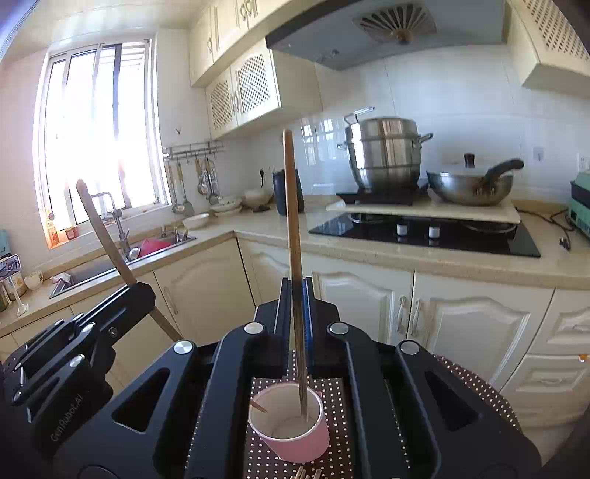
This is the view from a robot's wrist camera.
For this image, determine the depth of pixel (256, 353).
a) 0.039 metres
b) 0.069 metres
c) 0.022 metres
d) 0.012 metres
b
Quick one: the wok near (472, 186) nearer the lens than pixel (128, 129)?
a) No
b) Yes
b
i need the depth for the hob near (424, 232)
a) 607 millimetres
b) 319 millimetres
a
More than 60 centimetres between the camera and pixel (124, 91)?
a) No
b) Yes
b
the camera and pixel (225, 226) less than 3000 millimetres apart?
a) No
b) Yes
b
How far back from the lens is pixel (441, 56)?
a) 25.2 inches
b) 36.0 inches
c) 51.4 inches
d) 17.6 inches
a
